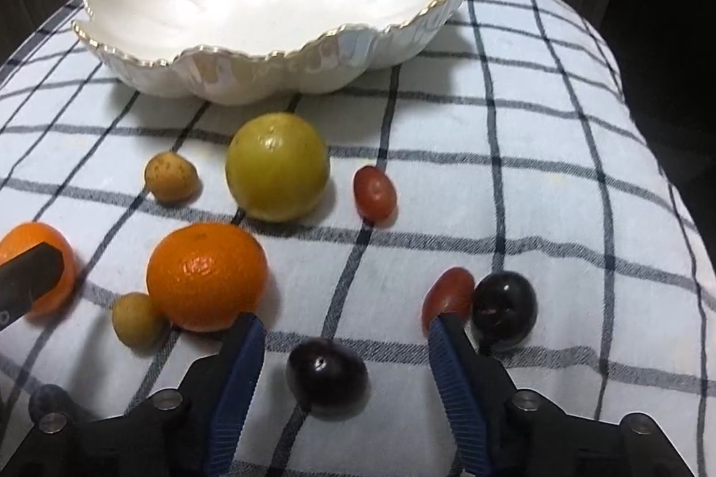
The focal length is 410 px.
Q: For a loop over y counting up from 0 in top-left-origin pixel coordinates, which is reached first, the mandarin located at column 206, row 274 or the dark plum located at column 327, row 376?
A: The mandarin.
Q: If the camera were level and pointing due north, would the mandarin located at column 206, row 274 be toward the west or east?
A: West.
